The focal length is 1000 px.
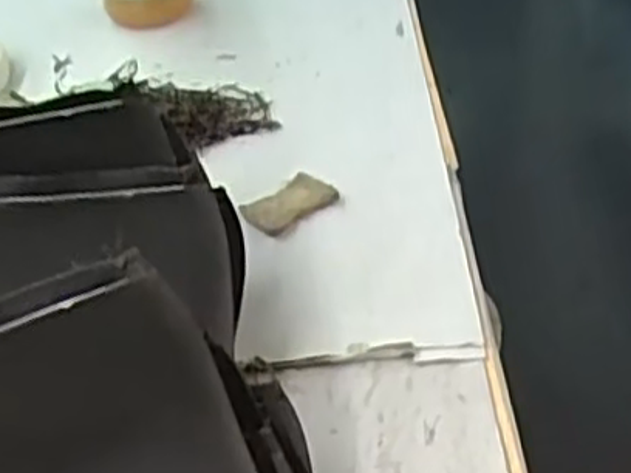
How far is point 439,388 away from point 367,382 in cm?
3.2

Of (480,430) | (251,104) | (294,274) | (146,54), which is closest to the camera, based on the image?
(480,430)

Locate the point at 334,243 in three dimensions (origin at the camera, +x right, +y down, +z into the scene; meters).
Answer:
(0.010, 0.004, 0.500)

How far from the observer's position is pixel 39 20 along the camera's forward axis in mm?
725

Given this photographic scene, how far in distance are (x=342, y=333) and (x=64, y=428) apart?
15.1 centimetres

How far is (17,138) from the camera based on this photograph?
1.381ft

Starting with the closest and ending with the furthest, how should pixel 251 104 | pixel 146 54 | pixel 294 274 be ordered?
pixel 294 274 → pixel 251 104 → pixel 146 54

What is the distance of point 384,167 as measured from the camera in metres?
0.544

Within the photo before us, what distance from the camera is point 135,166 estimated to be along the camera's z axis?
43.1cm

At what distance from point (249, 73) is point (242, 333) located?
0.940 feet

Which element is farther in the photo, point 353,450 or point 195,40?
point 195,40

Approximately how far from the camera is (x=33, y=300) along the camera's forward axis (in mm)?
336

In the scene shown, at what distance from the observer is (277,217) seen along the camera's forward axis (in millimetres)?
516

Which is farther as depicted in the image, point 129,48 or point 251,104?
point 129,48

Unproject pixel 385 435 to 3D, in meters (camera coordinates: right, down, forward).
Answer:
(0.029, 0.081, 0.405)

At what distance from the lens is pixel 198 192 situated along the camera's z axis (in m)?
0.432

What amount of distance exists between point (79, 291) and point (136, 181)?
0.323 ft

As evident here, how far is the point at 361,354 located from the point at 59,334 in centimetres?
14.8

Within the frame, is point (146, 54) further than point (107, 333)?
Yes

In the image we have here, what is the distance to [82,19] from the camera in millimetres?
709

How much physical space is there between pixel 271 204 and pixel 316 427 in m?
0.148

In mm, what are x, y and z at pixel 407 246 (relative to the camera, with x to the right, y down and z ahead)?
(46, 5, 501)

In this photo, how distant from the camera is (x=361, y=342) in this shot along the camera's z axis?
1.450 feet
